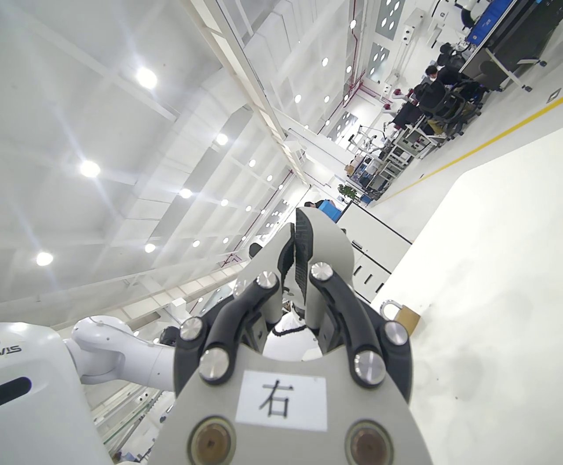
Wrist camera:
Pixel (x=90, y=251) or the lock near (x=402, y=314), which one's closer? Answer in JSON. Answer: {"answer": "lock near (x=402, y=314)"}
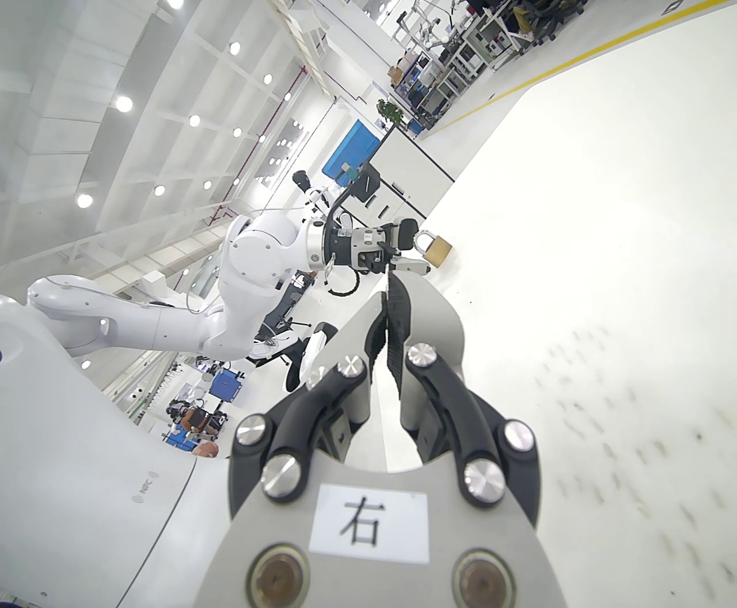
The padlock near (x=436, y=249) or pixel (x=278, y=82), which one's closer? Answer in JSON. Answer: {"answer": "padlock near (x=436, y=249)"}
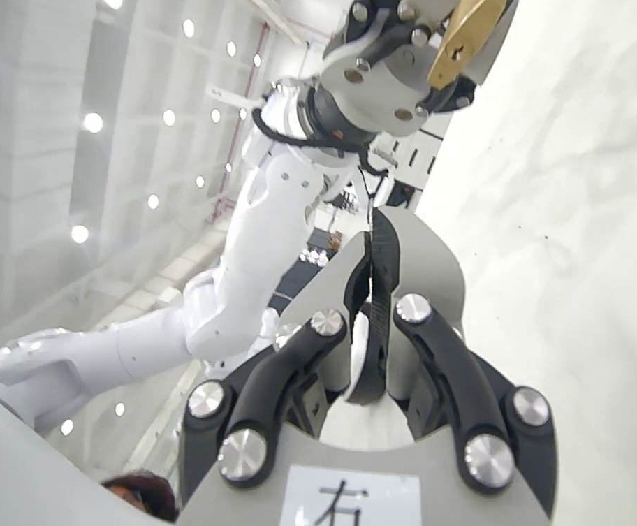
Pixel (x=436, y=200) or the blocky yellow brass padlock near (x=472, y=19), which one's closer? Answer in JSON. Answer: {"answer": "blocky yellow brass padlock near (x=472, y=19)"}
